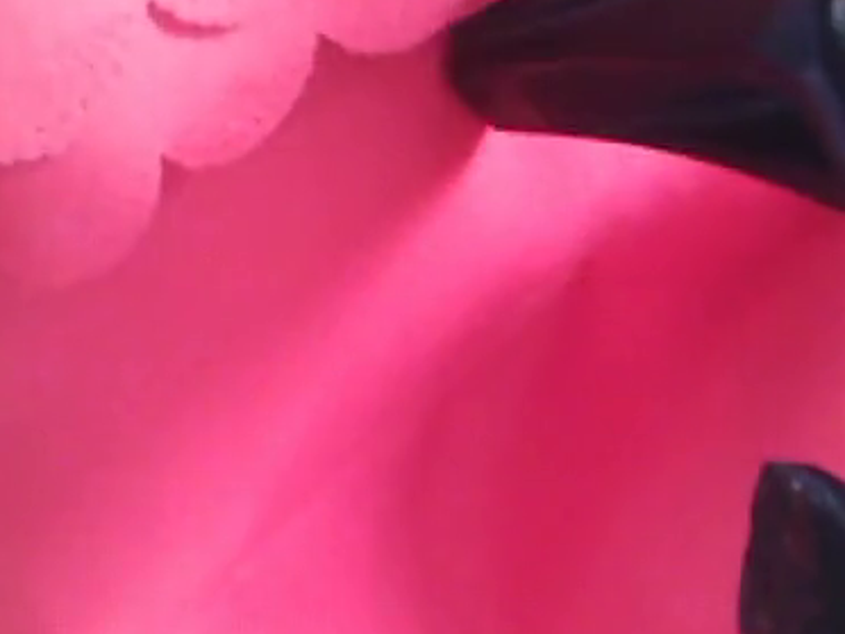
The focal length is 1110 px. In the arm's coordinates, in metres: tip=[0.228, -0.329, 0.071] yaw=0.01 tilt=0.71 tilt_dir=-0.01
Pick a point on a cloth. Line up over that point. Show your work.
Cloth: at (298, 428)
Spot straight below the gripper: (33, 312)
Gap right in the image ~ 0.049 m
Gap up in the image ~ -0.037 m
Image right, in the arm's axes = (cos(yaw), sin(yaw)) = (cos(0.01), sin(0.01)) = (1.000, 0.010)
Image up, in the arm's axes = (-sin(yaw), cos(yaw)) = (-0.010, 1.000)
Move = gap right * image right + gap up * image up = 0.049 * (1.000, 0.010) + (-0.037) * (-0.010, 1.000) = (0.049, -0.037) m
New position = tip + move = (0.228, -0.329) + (0.049, -0.037) = (0.277, -0.366) m
Length of the move = sqrt(0.049**2 + (-0.037)**2) = 0.061 m
Lined up already (within 0.02 m)? 0.061 >= 0.02, so no
